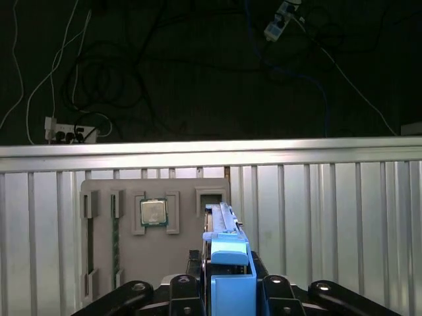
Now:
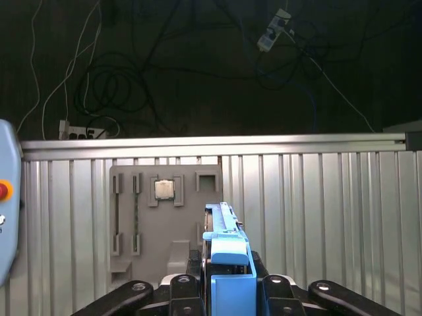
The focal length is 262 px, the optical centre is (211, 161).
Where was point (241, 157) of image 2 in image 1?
[254, 167]
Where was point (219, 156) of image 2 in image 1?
[227, 166]
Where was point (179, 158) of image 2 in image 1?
[173, 169]
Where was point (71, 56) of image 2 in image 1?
[58, 46]
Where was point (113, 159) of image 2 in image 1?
[86, 171]
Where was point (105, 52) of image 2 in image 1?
[95, 42]
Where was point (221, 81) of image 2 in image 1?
[224, 74]
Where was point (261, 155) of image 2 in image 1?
[281, 166]
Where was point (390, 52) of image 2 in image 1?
[411, 42]
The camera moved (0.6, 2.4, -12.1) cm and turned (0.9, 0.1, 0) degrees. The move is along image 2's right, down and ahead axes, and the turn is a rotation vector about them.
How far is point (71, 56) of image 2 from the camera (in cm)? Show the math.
In image 1: (58, 46)
Lens distortion: small
With the camera's turn undone = (58, 46) rotated by (-0.9, -0.1, 0) degrees = (58, 51)
Parallax in x = 58 - 71 = -13 px
Pixels from centre = 58 - 211 = -153 px
Depth = (focal length · move right - pixels from centre · move ahead) / parallax = (262 · 0.6 - (-153) · (-12.1)) / (-13) = (157.2 - 1851.3) / (-13) = -1694.1 / (-13) = 130.3 cm
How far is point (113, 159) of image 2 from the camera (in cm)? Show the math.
In image 1: (86, 171)
Lens distortion: small
With the camera's turn undone = (86, 171) rotated by (-0.9, -0.1, 0) degrees = (85, 175)
Parallax in x = 85 - 113 = -28 px
Pixels from centre = 85 - 211 = -126 px
Depth = (focal length · move right - pixels from centre · move ahead) / parallax = (262 · 0.6 - (-126) · (-12.1)) / (-28) = (157.2 - 1524.6) / (-28) = -1367.4 / (-28) = 48.8 cm
